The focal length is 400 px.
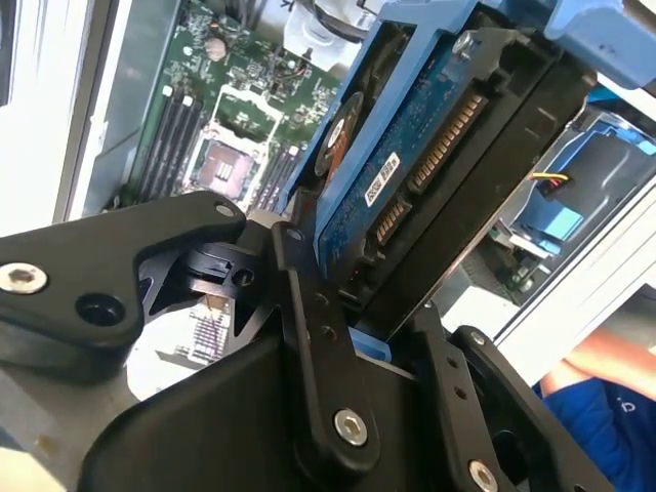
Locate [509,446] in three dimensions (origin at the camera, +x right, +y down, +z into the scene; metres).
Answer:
(0.043, 0.047, 0.095)

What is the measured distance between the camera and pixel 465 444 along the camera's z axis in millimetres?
73

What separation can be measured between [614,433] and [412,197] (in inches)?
35.86

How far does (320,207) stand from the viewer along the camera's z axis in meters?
0.134

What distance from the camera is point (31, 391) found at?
5.6cm

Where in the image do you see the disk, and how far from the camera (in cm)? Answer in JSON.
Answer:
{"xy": [410, 155], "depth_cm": 9.6}

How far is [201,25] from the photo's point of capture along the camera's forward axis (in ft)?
1.257

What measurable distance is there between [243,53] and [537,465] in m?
0.413

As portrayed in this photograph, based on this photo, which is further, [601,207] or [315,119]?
[315,119]

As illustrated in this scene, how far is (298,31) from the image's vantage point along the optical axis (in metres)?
0.315

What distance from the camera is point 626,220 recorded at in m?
0.338

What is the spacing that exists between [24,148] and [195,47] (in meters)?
0.242

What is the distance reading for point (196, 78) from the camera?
0.406 meters

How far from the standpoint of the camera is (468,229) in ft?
0.300

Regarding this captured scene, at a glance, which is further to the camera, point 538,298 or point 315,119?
point 315,119

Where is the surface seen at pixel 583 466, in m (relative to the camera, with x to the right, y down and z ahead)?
(0.054, 0.046, 0.085)

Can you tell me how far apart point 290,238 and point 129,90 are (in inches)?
12.00

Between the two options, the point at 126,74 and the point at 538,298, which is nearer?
the point at 126,74
